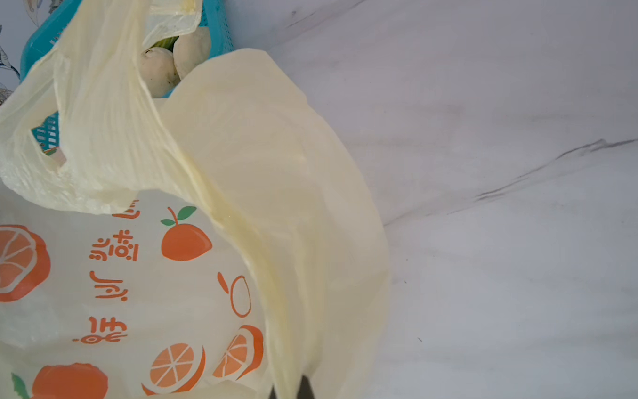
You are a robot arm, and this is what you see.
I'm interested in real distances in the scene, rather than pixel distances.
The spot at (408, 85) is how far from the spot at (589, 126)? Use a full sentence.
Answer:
The spot at (589, 126) and the spot at (408, 85) sit about 14.7 centimetres from each other.
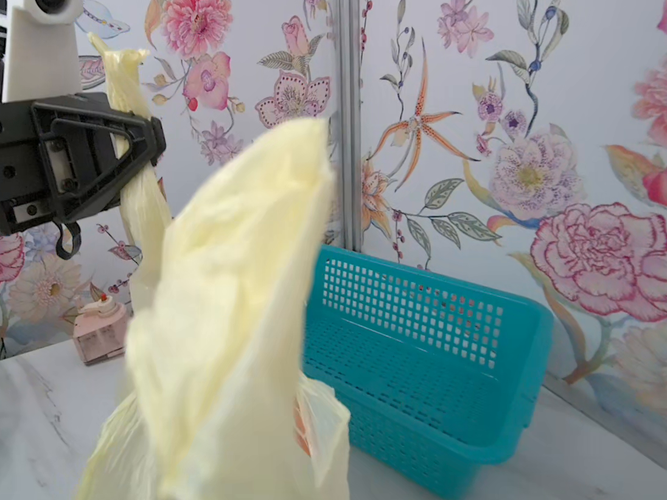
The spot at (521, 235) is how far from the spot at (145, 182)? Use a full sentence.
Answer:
The spot at (145, 182) and the spot at (521, 235) sit about 58.3 centimetres from each other.
